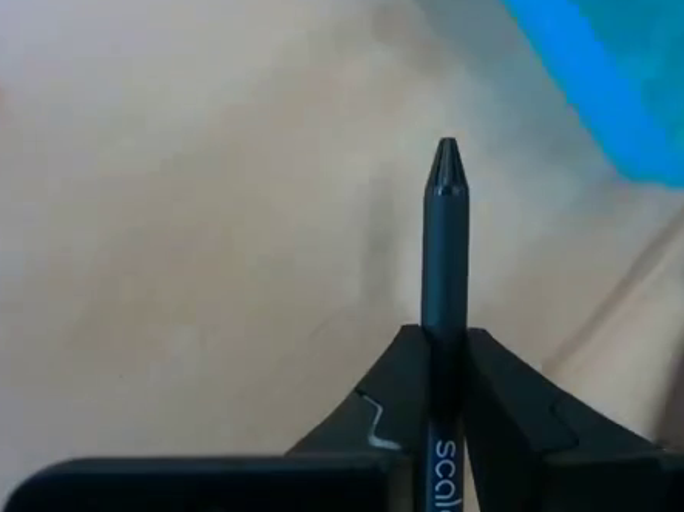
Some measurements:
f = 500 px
Input: Find the distance between pixel [568, 233] and the dark pen near [443, 258].
Output: Roughly 7.0 cm
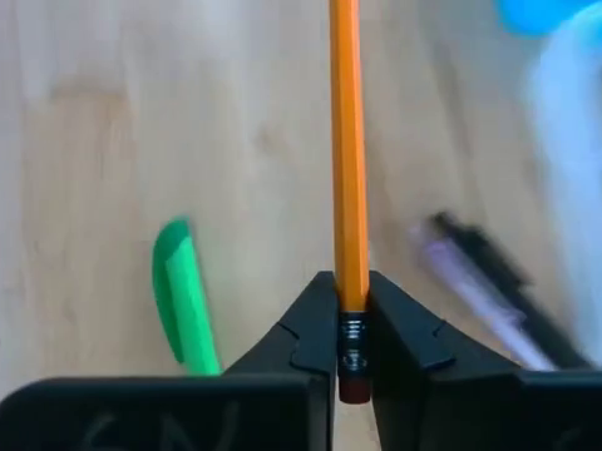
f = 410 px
Input: Find the distance between the dark pen near [513, 291] and pixel [230, 79].
Output: Roughly 13.9 cm
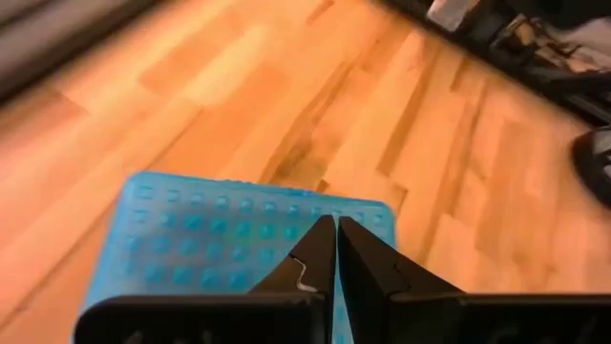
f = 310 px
Input: Find the distance between pixel [373, 274] and pixel [69, 35].
Output: Roughly 37.4 cm
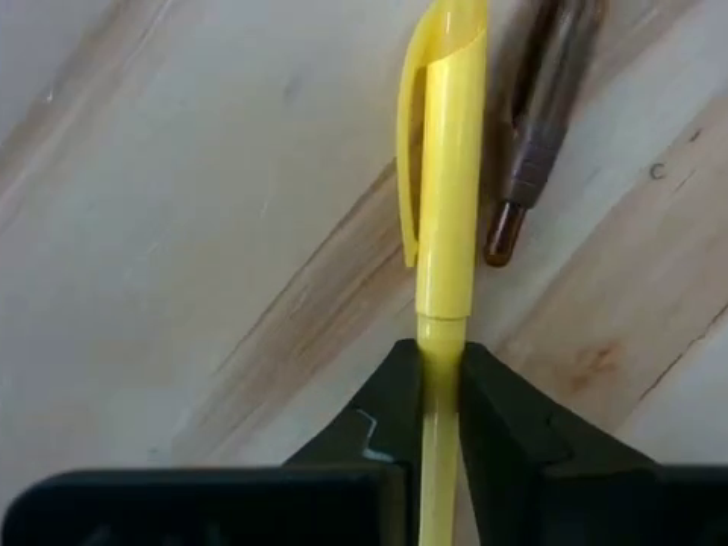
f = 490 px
Input: Find the distance between the brown pen near [540, 122] and the slim yellow plastic pen near [443, 182].
Output: Roughly 2.5 cm
